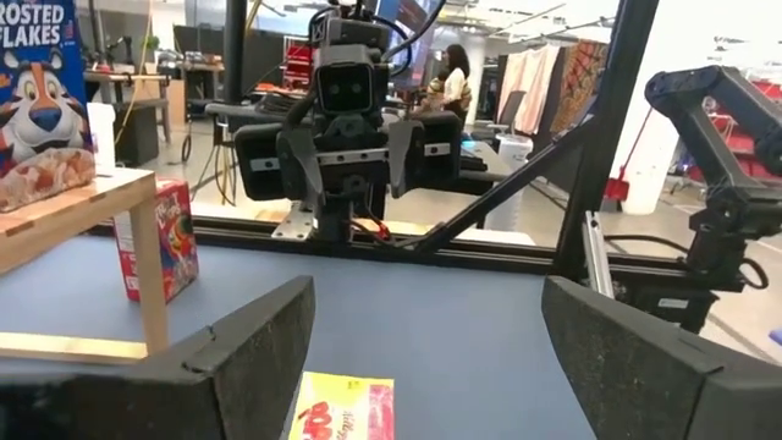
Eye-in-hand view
(1) Is the fingertip distance to the printed name at pixel x=31, y=20 shorter than 450 millimeters? Yes or no?
Solution: Yes
(2) find the forward offset of the red box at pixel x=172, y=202 from the fingertips along the gripper's axis
Solution: I'd say 308 millimeters.
(3) How far to the left or right of where the gripper is pointing is the red box?
Solution: Roughly 250 millimeters left.
